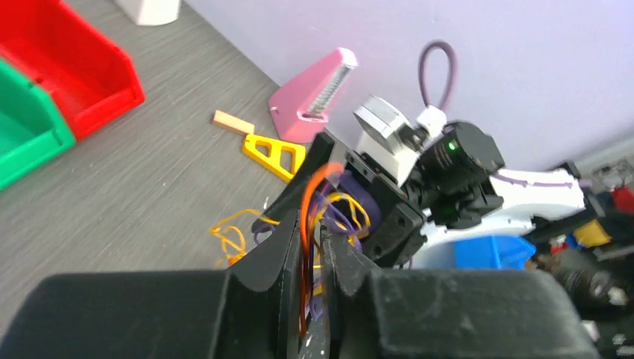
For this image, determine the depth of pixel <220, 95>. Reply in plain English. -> The distance between the lens and pixel <220, 95> is 61.6 cm.
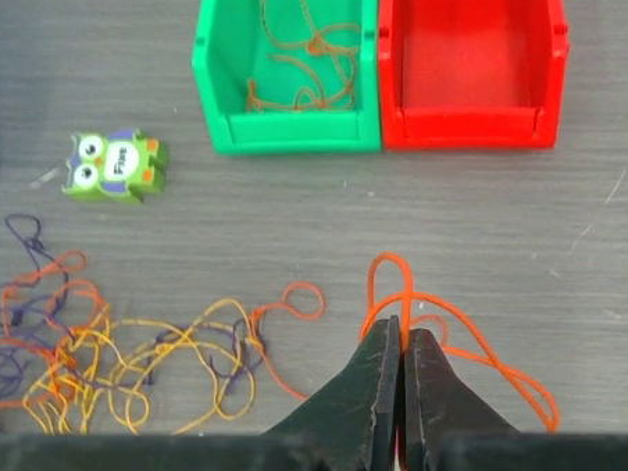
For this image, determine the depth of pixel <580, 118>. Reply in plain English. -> The distance between the lens and pixel <580, 118> is 43.1 cm.
